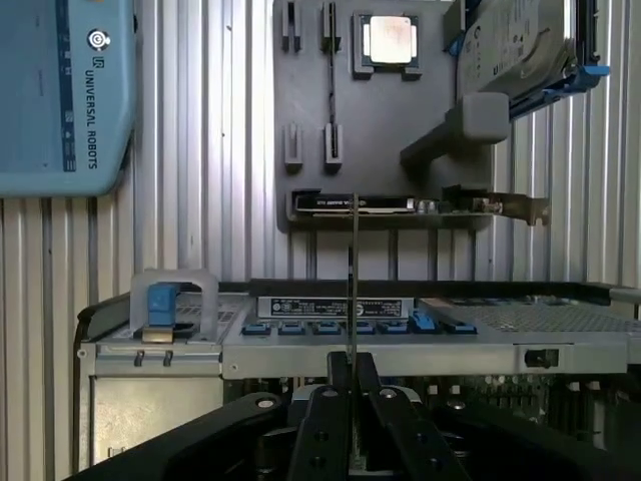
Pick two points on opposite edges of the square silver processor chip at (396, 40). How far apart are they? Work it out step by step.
Actual span ≈ 4.8 cm
Opposite edges: (364, 40), (416, 40)
Span in pixels = 416 - 364 = 52 px
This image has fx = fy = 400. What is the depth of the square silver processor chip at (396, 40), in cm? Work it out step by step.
Distance from the camera = focal length * actual span / span in pixels = 400 * 4.8 / 52 = 36.9 cm
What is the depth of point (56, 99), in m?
0.316
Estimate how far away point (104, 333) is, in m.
0.209
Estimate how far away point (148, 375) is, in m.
0.200
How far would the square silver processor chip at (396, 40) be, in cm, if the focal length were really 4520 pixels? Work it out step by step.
Distance from the camera = focal length * actual span / span in pixels = 4520 * 4.8 / 52 = 417.2 cm
